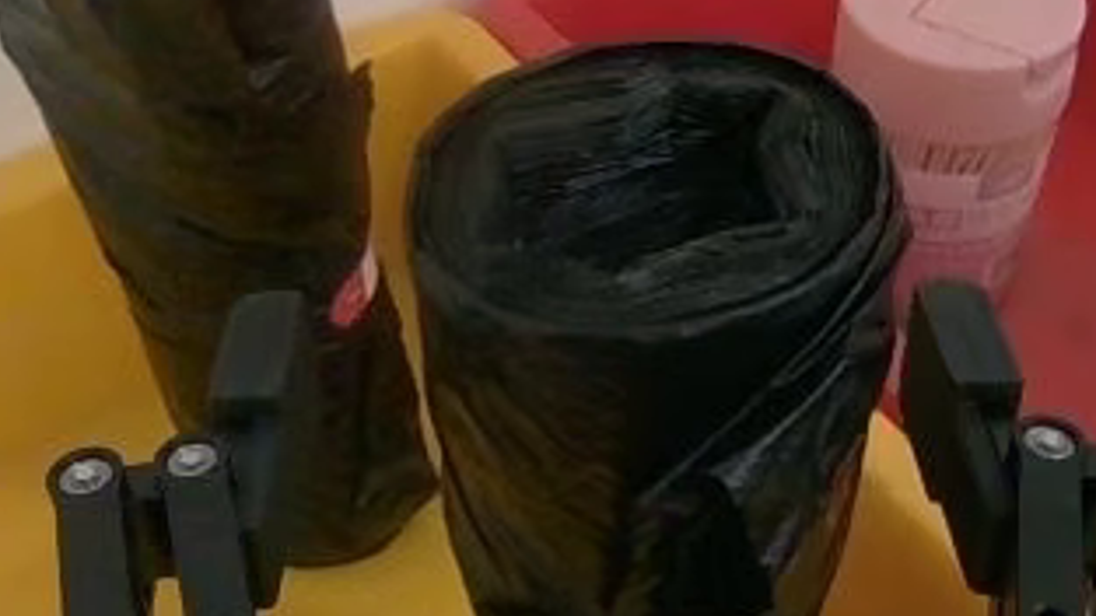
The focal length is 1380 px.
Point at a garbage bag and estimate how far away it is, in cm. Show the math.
Location: (663, 211)
Edges: (422, 337), (891, 332)
Size in the image = sqrt((891 - 422)**2 + (337 - 332)**2) = 469 px
Actual size ~ 4.4 cm
Depth = focal length * actual size / size in the image = 1380 * 4.4 / 469 = 12.9 cm
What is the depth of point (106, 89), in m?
0.190
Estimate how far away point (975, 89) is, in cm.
27.7
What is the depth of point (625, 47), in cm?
14.1
